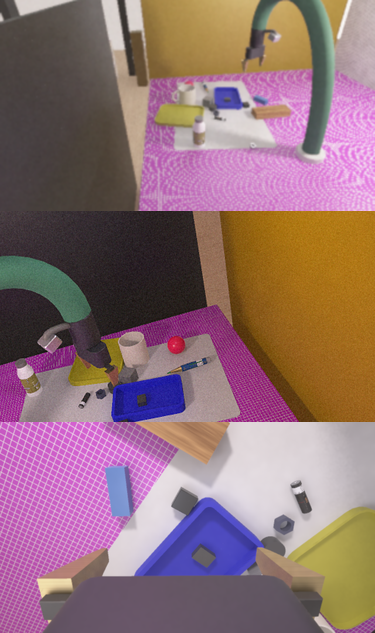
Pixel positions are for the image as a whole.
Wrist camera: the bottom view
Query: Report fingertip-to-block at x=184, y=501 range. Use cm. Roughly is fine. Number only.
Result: 17
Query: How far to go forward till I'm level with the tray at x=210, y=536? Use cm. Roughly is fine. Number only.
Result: 19
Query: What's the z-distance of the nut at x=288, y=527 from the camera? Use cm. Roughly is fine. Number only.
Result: 34
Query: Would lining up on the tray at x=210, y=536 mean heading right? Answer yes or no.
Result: yes
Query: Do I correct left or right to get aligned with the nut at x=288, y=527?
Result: right
